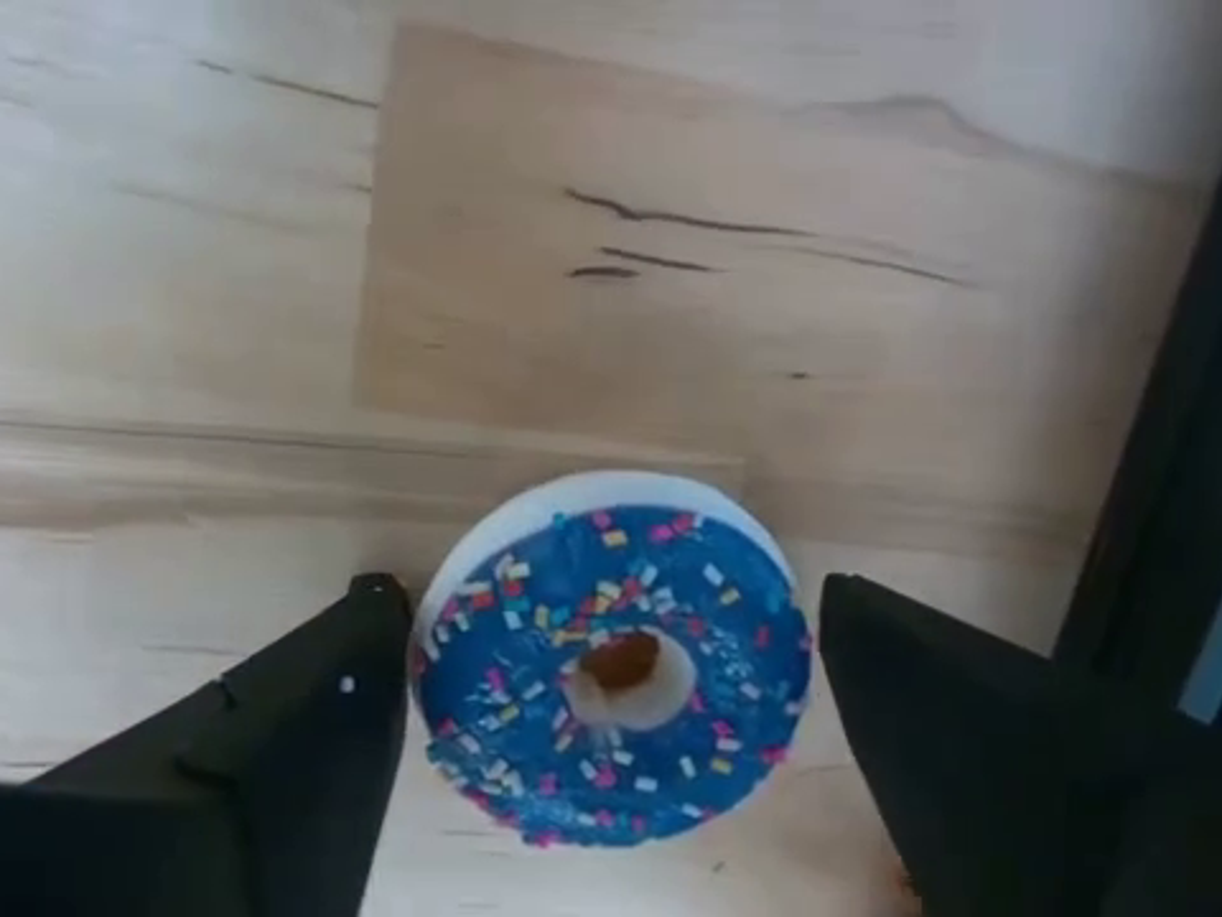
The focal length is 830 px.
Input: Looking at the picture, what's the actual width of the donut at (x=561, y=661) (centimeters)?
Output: 4.6 centimeters
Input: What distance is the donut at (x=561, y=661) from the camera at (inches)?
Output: 3.7 inches
